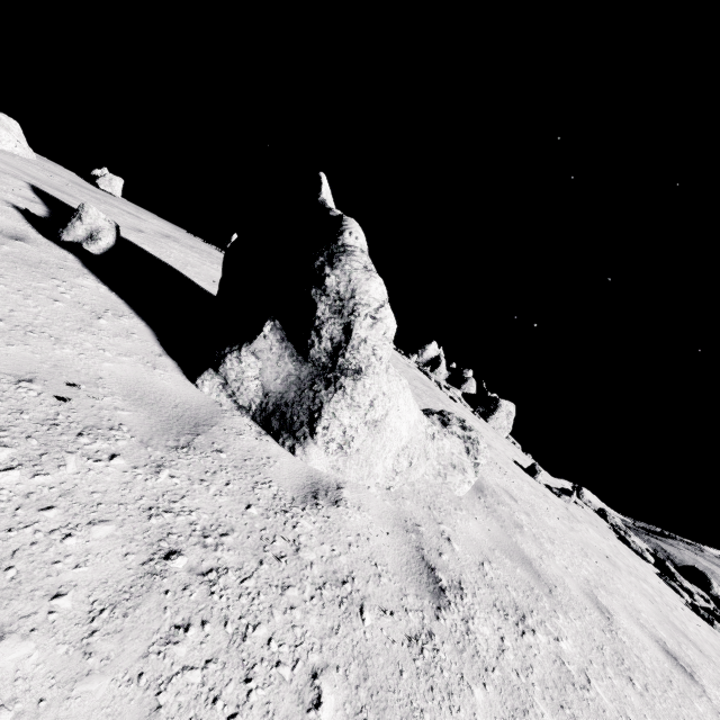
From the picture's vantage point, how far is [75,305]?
11.0 ft

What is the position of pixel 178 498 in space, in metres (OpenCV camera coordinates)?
(-1.03, 0.78, 2.03)

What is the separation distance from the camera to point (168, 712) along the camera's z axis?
3.91ft

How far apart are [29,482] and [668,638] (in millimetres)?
7531

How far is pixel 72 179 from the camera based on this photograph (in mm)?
9250

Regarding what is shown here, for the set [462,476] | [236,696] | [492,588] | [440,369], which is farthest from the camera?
[440,369]

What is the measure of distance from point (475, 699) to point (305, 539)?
1.27 m

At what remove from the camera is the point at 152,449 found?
2.27 m

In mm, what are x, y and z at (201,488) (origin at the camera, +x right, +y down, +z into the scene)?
(-972, 792, 2213)

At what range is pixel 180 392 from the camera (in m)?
3.11

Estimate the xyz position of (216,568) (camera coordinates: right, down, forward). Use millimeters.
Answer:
(-708, 1030, 1777)

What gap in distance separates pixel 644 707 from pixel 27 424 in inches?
192

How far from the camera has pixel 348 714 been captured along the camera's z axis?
1.52 meters

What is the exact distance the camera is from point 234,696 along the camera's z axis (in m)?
1.34

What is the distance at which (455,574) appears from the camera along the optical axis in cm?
306

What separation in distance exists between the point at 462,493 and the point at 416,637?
125 inches

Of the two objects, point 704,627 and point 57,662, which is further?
point 704,627

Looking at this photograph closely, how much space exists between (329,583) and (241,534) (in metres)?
0.59

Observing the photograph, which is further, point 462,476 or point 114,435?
point 462,476

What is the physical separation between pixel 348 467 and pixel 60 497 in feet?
7.41

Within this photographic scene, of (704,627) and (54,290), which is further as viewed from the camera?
(704,627)

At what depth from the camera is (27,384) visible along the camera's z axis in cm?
214

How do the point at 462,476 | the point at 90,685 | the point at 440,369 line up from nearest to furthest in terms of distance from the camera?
the point at 90,685
the point at 462,476
the point at 440,369
